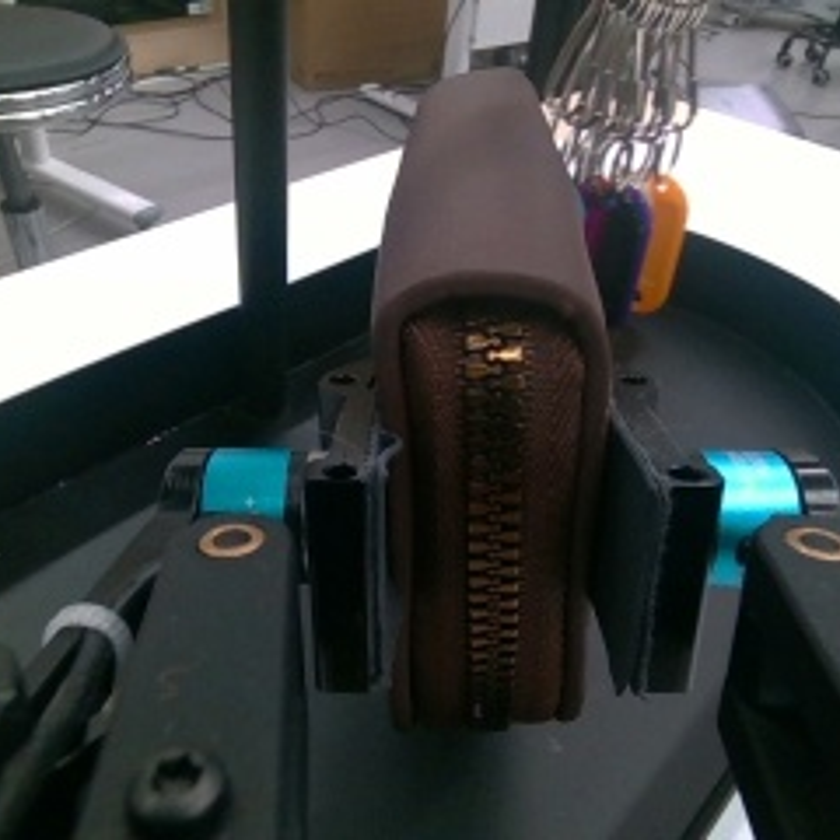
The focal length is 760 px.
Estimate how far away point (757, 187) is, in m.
0.373
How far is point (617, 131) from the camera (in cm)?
20.2
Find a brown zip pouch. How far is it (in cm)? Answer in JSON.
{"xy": [484, 330], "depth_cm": 8.4}
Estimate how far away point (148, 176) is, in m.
1.781
